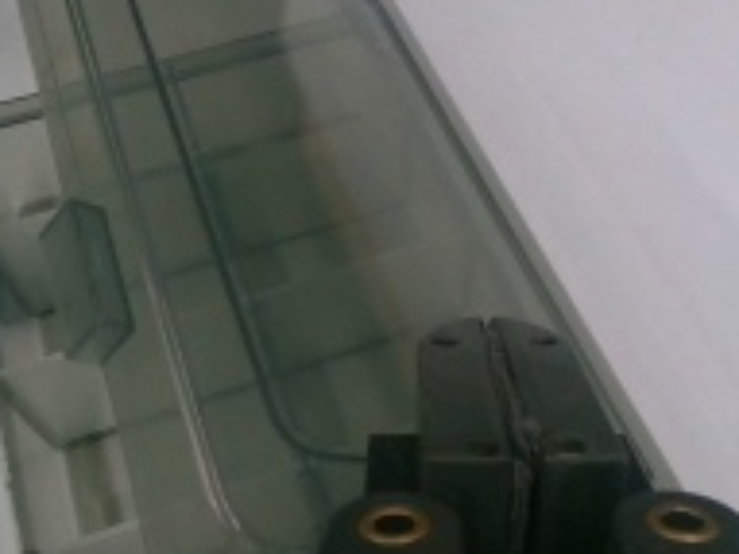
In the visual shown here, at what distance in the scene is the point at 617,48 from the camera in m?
0.327

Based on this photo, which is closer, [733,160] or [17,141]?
[17,141]

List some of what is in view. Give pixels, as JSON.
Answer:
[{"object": "lid", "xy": [253, 199]}]

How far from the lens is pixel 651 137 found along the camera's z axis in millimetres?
301

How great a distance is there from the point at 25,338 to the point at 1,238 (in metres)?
0.028

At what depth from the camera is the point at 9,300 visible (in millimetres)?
239

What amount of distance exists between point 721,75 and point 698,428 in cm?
15.0

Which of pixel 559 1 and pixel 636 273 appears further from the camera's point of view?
pixel 559 1

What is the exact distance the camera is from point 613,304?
260 mm

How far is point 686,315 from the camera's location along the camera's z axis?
0.844ft

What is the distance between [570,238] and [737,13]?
0.139 metres

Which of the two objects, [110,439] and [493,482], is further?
[110,439]

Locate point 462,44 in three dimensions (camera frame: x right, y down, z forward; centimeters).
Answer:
(3.6, -9.0, 33.1)

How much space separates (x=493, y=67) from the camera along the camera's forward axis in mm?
323

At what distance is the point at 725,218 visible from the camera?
10.97 inches

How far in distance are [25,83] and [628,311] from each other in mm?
234

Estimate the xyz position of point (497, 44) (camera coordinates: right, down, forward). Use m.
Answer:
(0.050, -0.090, 0.330)

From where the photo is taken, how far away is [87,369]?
219mm
